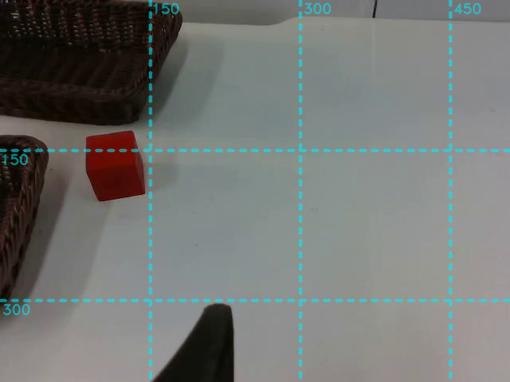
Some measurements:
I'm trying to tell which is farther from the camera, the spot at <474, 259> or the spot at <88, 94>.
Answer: spot at <88, 94>
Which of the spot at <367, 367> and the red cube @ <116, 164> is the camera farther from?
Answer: red cube @ <116, 164>
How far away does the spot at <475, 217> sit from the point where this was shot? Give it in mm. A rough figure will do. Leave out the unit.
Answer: 475
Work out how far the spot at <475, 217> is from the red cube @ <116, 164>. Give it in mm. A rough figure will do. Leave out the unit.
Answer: 350
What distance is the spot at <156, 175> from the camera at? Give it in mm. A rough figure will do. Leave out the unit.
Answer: 527
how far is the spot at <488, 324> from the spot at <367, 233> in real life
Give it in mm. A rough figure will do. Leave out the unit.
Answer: 127
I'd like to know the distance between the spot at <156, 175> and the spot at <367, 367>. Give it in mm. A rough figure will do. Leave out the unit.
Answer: 291
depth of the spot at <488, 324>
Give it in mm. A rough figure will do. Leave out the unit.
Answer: 403
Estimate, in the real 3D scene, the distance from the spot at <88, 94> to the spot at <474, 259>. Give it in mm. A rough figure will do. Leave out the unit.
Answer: 419
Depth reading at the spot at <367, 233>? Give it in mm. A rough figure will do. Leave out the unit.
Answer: 468
